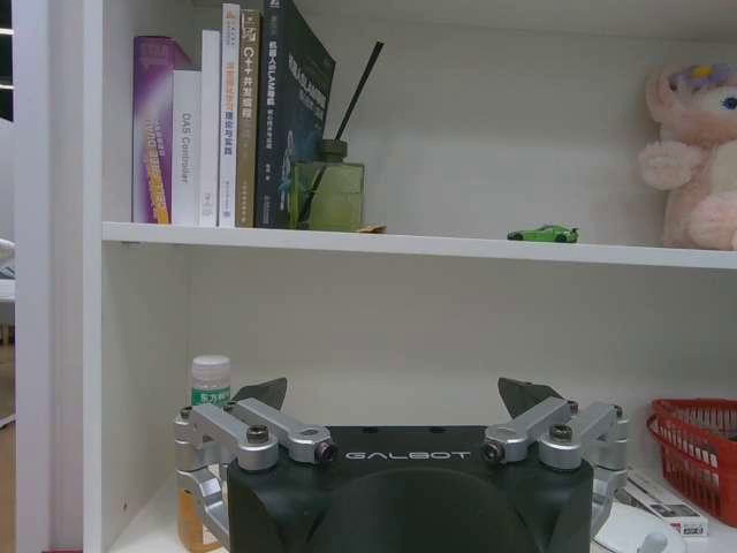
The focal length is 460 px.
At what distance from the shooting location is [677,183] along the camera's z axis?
592mm

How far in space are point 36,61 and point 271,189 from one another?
1.525 ft

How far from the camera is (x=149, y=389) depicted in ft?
1.843

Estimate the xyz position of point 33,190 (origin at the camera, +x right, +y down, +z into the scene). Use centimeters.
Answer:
(-49.8, -13.7, 66.7)

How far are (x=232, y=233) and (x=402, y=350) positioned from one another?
1.165 ft

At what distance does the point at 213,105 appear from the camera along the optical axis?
1.592ft

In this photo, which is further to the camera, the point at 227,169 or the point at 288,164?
the point at 288,164

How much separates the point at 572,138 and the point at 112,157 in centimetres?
62.2

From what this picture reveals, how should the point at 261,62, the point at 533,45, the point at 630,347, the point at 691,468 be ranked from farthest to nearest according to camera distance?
the point at 630,347 > the point at 533,45 > the point at 691,468 > the point at 261,62

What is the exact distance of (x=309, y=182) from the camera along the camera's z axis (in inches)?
22.02

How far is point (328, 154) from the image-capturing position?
55.7cm

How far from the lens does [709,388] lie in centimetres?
72.6

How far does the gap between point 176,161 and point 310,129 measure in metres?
0.194

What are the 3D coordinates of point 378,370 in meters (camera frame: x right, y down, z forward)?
(0.013, 0.136, 0.705)

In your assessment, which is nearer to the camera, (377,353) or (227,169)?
(227,169)

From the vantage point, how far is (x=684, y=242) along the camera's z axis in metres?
0.593

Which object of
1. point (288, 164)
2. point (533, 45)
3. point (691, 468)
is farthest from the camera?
point (533, 45)

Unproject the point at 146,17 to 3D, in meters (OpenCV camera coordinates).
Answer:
(-0.254, -0.302, 0.512)

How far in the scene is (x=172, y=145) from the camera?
0.493 m

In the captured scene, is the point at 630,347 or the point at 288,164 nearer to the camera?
the point at 288,164

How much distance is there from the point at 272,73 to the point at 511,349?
516 millimetres

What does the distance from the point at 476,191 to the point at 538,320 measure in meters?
0.223

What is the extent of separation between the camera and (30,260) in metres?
0.675
